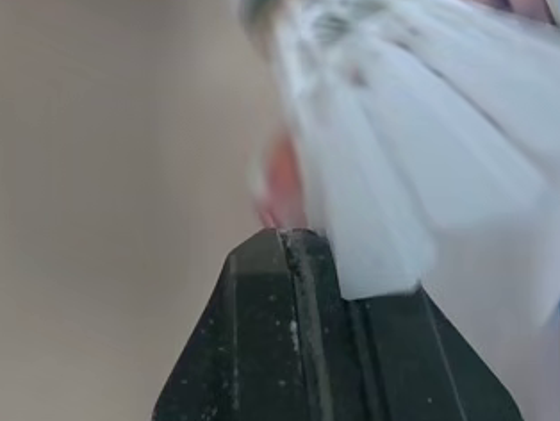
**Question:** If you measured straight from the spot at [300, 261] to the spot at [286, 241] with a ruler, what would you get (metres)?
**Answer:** 0.004 metres

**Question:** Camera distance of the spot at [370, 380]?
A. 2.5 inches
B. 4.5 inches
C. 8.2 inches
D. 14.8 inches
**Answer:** A

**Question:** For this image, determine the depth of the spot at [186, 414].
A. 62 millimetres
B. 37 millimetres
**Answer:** A

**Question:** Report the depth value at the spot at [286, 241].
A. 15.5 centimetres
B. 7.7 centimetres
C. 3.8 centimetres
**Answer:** B

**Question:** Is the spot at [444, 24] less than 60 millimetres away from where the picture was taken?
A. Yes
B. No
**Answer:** B

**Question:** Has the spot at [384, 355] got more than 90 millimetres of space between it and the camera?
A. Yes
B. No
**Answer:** B

